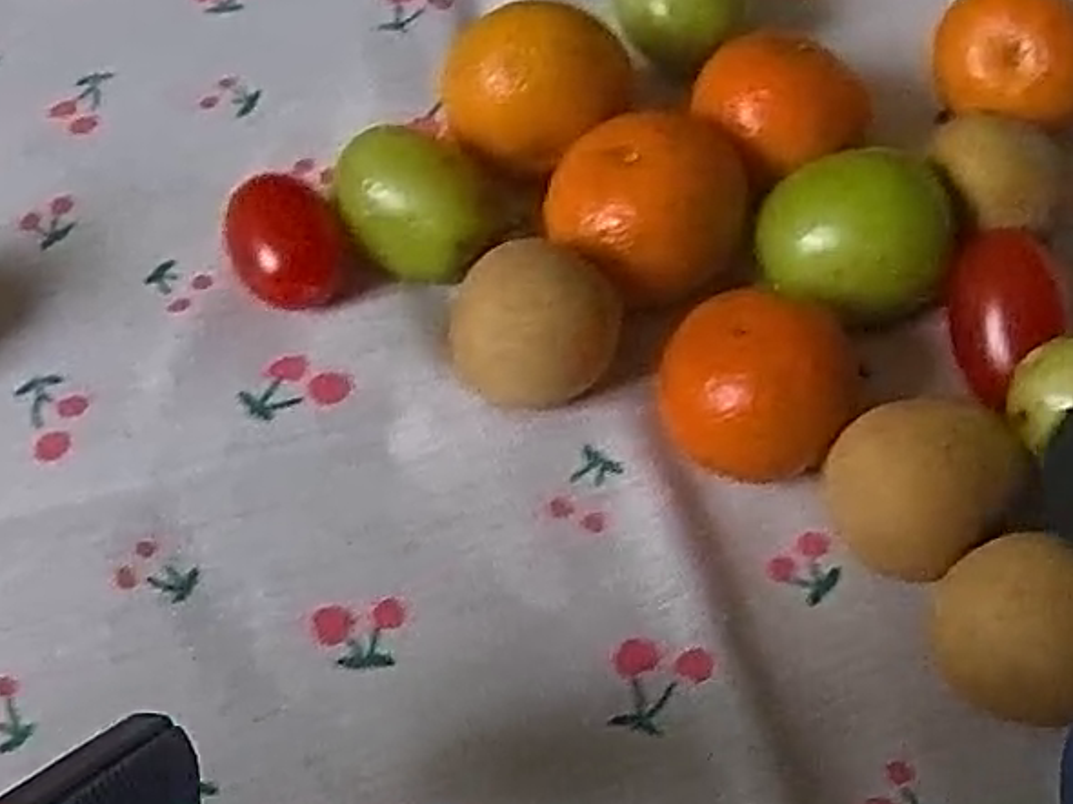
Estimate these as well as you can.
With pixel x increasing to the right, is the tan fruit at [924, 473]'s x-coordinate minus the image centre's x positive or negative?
Positive

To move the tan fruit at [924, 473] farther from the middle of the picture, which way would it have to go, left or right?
Right

